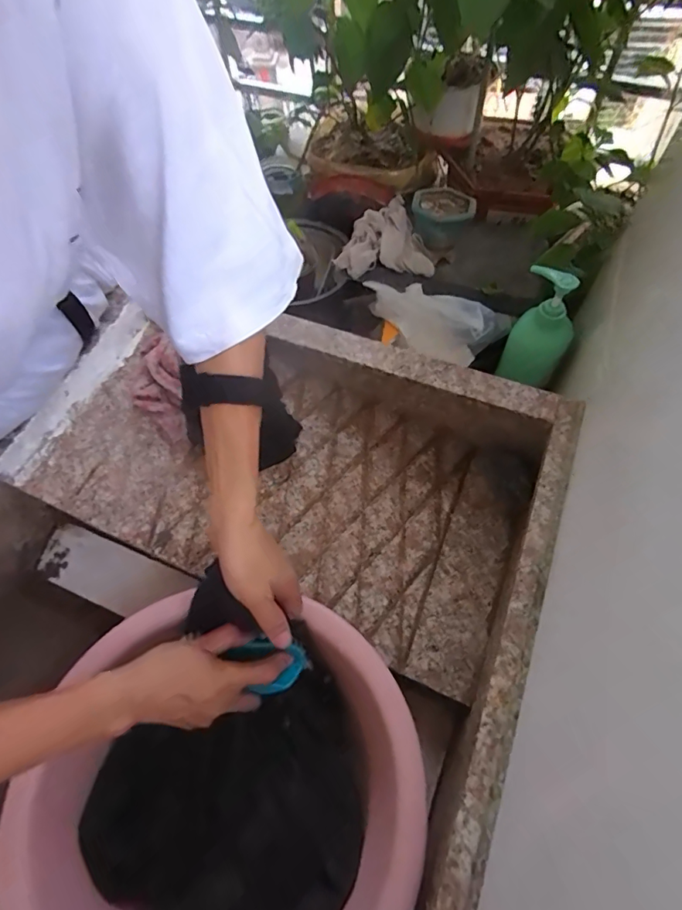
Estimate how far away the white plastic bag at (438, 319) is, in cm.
67.3
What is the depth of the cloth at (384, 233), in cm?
72.6
